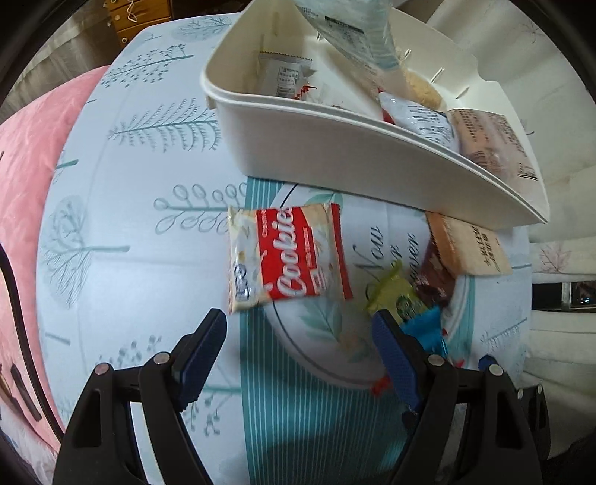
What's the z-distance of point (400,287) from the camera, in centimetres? Around 15.3 cm.
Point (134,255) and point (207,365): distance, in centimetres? Around 10.5 cm.
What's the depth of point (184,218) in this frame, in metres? Around 0.147 m.
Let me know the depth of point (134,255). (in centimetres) Around 13.6 cm.
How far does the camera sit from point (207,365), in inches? Around 3.4 in.
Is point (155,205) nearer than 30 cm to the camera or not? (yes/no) Yes.
